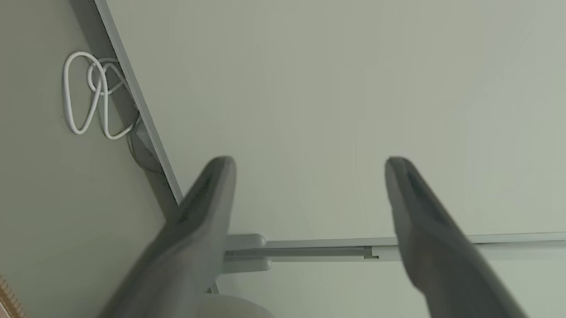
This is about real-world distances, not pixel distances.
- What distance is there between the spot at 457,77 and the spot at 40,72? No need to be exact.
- 691 millimeters
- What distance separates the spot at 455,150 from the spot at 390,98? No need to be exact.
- 173 millimeters
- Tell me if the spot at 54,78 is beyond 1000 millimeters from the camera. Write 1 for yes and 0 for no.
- 0
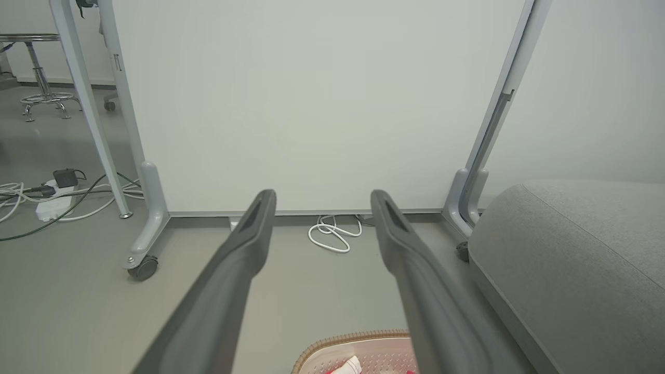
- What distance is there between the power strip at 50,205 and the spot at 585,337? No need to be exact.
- 1437 millimeters
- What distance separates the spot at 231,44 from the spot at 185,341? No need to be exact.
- 653 millimeters
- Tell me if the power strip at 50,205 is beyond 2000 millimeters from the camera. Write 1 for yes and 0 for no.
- 0
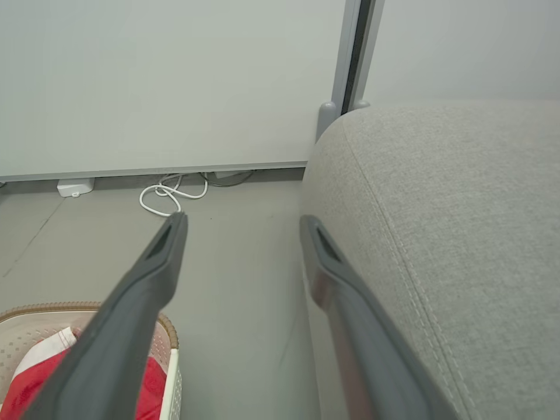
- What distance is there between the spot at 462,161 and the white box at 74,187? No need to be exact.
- 900 millimeters
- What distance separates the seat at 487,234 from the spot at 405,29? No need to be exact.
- 549 millimeters
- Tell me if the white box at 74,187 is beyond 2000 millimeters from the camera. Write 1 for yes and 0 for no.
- 0
